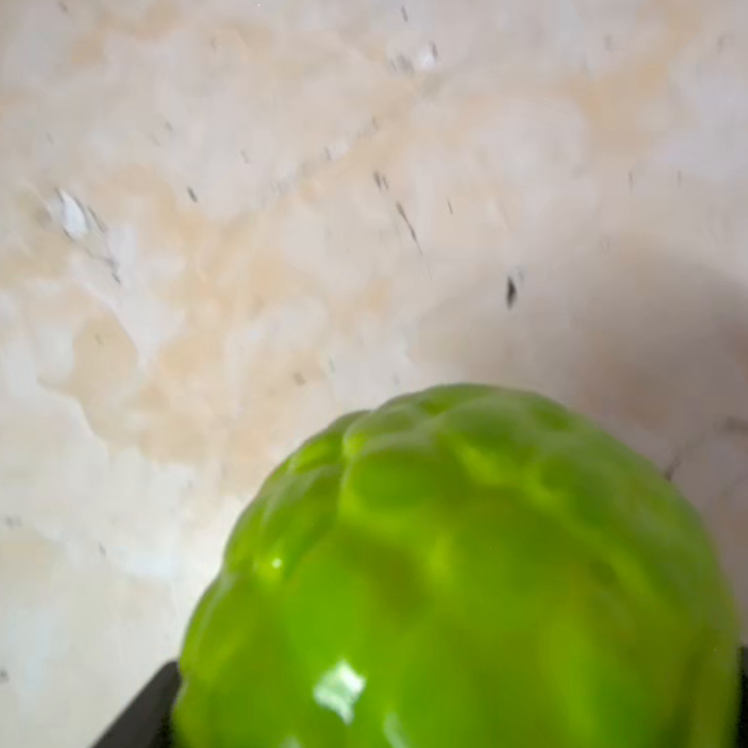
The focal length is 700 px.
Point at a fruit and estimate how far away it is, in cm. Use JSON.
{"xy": [460, 696], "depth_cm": 6.4}
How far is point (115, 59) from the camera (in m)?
0.229
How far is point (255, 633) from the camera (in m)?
0.075
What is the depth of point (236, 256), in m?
0.206
